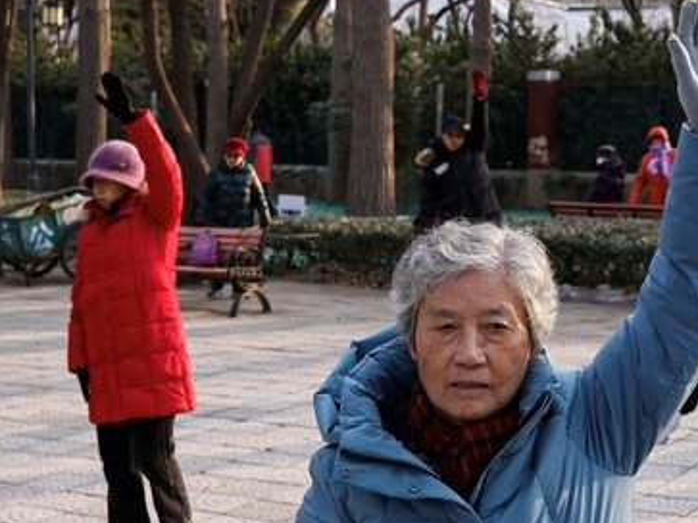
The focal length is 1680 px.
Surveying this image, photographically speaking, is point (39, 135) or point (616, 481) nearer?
point (616, 481)

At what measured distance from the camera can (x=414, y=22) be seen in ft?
135

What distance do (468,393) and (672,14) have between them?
33.7 m

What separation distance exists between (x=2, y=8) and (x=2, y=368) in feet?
24.5

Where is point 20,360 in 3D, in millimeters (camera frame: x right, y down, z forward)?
(-2347, 707, 11996)

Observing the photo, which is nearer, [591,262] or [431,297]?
[431,297]

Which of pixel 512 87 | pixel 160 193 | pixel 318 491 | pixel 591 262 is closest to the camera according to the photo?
pixel 318 491

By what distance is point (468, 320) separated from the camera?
96.5 inches

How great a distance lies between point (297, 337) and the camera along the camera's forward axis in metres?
13.5

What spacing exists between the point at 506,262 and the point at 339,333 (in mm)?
11433

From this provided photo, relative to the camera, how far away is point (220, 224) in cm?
1599

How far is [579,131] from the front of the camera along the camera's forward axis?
104 ft

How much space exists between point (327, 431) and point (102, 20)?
18.9 m

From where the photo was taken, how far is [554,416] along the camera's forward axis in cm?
245

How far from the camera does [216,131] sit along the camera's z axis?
20.3 meters

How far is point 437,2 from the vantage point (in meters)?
52.6

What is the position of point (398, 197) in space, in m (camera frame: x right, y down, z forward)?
(0.94, -1.20, 31.68)

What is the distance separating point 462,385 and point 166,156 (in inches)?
162

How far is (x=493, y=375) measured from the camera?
244cm

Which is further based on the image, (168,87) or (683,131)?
(168,87)

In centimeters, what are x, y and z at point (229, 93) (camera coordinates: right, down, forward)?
(-160, -226, 2281)

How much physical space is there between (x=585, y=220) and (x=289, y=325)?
15.6ft

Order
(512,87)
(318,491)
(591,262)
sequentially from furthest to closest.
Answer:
(512,87) > (591,262) > (318,491)
